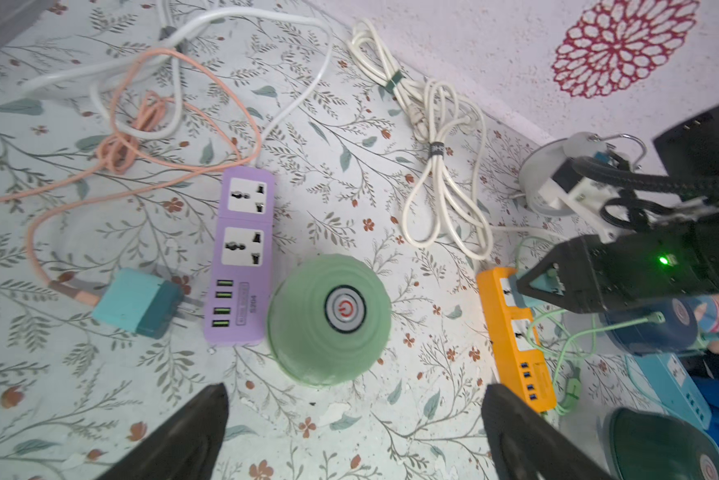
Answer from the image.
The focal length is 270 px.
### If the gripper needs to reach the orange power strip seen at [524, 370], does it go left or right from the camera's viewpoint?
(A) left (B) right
B

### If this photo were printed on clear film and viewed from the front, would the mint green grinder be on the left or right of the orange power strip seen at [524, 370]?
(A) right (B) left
B

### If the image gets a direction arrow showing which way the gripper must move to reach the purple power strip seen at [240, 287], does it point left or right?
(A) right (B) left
B

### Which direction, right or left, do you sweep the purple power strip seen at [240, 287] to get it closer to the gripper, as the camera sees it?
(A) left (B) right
B

